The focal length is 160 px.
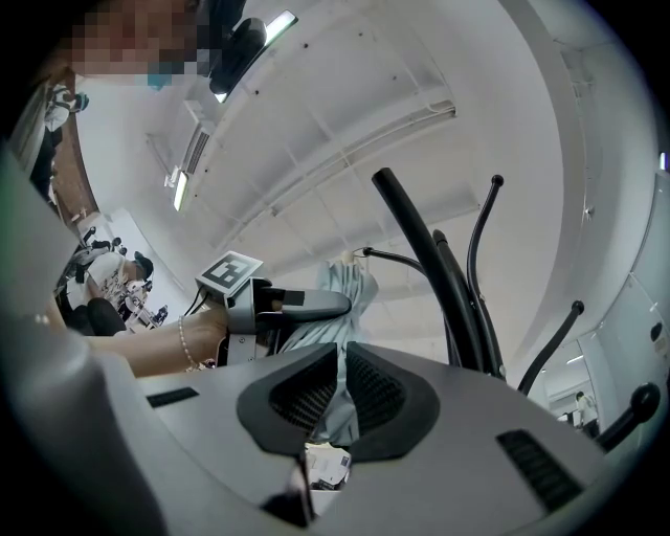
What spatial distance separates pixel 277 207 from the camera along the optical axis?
94.75 inches

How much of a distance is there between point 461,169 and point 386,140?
95.5cm

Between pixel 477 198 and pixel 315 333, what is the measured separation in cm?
242.2

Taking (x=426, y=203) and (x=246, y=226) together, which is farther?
(x=246, y=226)

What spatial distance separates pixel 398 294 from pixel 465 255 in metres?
1.46

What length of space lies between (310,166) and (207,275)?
7.018 ft

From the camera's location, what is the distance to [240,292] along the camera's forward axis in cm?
15.4

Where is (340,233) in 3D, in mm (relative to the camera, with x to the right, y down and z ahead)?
(32, -566, 2507)

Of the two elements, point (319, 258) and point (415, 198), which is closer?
point (415, 198)

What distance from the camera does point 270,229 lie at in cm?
291.2

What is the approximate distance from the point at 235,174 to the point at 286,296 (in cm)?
308.6

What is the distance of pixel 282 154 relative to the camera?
71.22 inches

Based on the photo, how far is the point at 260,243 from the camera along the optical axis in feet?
10.71

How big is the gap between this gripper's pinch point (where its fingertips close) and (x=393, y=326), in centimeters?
408.7

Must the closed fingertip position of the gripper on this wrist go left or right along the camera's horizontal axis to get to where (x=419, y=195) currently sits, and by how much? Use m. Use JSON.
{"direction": "right", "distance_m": 1.047}

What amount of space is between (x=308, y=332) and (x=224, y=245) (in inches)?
171.92

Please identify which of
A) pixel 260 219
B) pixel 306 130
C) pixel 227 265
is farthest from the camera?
pixel 260 219

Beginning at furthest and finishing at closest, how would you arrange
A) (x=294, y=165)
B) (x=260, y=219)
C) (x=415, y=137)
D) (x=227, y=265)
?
(x=260, y=219), (x=294, y=165), (x=415, y=137), (x=227, y=265)

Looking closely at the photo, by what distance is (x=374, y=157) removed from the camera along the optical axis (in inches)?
63.90

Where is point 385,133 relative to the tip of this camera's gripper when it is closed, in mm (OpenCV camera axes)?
(503, -1486, 1221)

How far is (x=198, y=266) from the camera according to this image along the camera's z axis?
3477 mm

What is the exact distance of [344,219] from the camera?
2.36 m

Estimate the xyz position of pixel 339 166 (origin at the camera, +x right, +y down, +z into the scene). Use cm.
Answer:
(1.2, -126.9, 176.0)

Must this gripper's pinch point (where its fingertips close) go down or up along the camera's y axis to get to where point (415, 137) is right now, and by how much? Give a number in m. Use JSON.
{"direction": "up", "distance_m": 1.429}

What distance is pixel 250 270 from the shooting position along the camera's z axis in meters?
0.18

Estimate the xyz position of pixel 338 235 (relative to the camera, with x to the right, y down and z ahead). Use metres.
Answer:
(-0.001, -0.574, 2.622)

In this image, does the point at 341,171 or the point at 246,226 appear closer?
the point at 341,171
